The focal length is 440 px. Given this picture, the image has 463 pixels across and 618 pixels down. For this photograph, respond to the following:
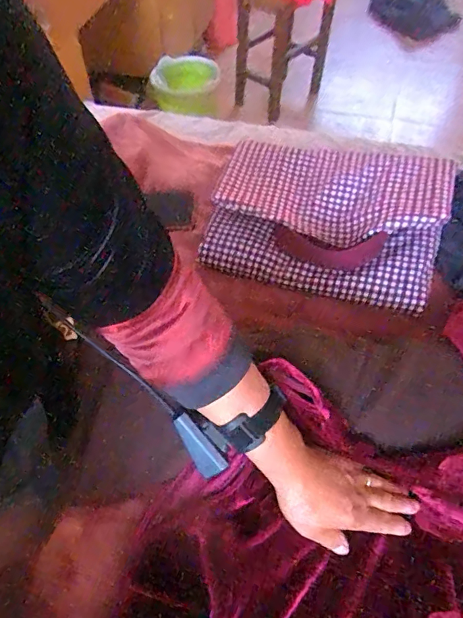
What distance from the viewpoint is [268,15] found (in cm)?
199.6

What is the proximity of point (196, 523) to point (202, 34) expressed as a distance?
253.0cm

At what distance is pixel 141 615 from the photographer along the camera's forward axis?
1.257 feet

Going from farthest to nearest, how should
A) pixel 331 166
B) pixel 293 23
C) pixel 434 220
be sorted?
pixel 293 23 > pixel 331 166 > pixel 434 220

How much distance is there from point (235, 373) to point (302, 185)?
40.8cm

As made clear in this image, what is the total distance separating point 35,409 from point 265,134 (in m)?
0.739

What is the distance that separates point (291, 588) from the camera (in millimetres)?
409

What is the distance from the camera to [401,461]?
0.468 metres

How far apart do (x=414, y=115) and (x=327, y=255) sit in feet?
5.339

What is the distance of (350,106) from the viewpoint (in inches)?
84.69

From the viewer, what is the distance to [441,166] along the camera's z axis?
658 millimetres

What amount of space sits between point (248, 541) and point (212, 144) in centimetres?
70.1

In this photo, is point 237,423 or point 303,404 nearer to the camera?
point 237,423

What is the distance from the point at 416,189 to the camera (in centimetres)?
64.8

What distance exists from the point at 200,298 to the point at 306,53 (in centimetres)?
211.8

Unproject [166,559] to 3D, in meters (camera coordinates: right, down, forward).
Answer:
(-0.065, 0.250, 0.419)

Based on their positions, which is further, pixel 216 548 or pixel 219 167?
pixel 219 167

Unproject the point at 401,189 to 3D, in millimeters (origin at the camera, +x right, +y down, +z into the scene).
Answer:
(235, -163, 657)

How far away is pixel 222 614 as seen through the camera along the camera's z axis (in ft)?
1.302

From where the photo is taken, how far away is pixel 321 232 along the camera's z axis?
657 millimetres

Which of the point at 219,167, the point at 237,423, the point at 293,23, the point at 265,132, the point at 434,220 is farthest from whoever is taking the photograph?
the point at 293,23

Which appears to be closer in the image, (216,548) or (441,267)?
(216,548)

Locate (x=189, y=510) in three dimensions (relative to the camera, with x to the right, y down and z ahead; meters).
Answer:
(-0.044, 0.211, 0.445)
